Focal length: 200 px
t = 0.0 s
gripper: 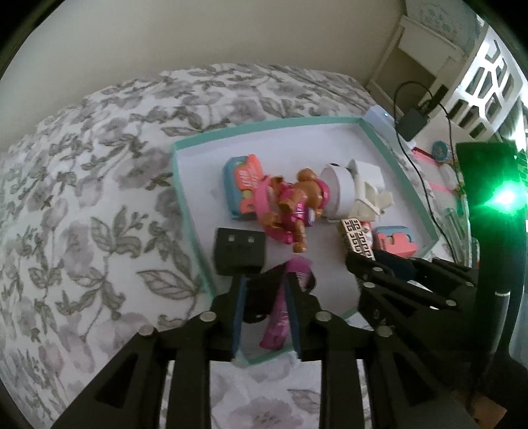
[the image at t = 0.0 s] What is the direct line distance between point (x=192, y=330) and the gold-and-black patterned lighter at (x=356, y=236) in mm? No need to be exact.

roughly 167 mm

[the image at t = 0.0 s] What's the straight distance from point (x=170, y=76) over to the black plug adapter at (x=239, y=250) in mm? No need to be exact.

roughly 408 mm

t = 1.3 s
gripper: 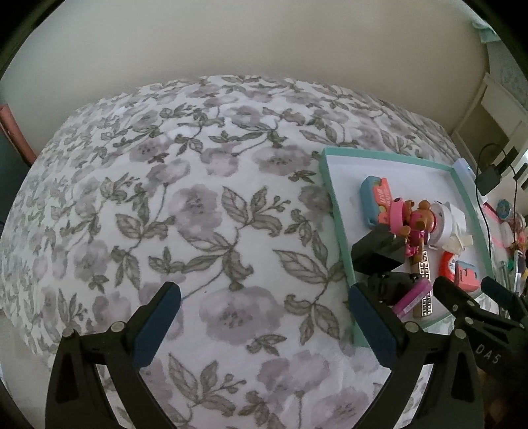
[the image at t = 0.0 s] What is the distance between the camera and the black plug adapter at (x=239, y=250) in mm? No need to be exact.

roughly 141 mm

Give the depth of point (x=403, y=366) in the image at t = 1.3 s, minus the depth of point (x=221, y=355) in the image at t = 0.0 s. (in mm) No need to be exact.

-23 mm

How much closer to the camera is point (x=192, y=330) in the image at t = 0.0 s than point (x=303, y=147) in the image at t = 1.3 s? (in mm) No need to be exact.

206 mm

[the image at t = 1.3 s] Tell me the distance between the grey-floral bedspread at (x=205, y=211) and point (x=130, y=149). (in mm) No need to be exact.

roughly 191 mm

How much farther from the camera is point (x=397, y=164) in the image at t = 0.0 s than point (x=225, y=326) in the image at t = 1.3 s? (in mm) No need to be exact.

76 mm

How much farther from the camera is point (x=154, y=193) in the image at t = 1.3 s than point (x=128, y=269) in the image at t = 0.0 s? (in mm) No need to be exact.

68 mm

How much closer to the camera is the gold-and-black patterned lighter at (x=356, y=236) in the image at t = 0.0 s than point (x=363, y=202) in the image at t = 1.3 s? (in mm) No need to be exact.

45 mm

